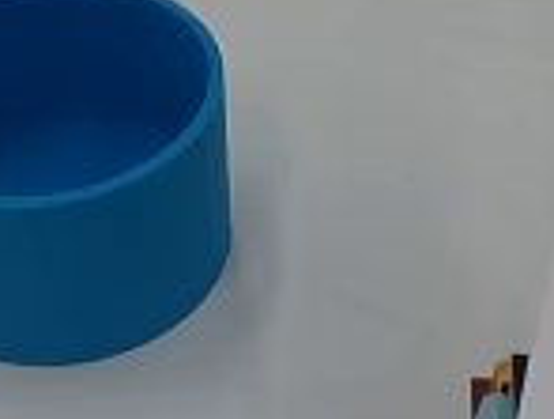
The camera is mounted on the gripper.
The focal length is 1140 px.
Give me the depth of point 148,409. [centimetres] 50.0 centimetres
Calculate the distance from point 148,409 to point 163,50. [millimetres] 175 millimetres
